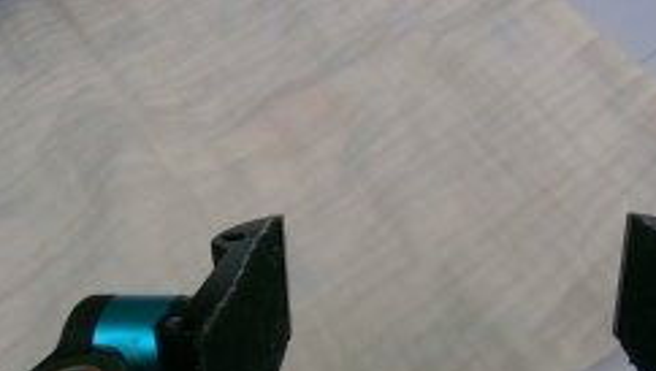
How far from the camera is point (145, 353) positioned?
0.075m

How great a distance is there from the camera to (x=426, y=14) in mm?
245

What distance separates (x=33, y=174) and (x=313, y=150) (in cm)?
11.0

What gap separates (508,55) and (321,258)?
4.21 inches

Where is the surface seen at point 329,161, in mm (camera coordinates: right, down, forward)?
(1, -8, 209)

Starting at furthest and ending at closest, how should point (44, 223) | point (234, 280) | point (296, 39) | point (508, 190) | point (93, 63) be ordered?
point (93, 63)
point (296, 39)
point (44, 223)
point (508, 190)
point (234, 280)

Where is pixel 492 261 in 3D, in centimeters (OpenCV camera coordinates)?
(4.9, 2.3, 17.1)

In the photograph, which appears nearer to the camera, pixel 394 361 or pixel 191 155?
pixel 394 361

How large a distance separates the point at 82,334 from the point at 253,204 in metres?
0.129

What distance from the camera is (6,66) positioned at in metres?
0.288

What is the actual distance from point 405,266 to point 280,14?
14.0cm

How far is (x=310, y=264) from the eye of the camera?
0.609ft

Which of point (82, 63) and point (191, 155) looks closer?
point (191, 155)

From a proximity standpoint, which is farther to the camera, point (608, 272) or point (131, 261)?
point (131, 261)

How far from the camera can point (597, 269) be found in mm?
162

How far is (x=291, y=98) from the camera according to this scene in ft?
0.763

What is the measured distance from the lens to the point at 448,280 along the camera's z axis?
0.171m

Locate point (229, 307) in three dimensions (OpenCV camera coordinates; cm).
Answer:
(-1.3, 1.6, 7.7)

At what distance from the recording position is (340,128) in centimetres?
21.8

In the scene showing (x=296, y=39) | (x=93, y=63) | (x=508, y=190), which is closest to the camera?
(x=508, y=190)

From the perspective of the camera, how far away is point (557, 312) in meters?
0.157

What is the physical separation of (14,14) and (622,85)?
28.3 cm

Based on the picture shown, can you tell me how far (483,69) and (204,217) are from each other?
115 millimetres
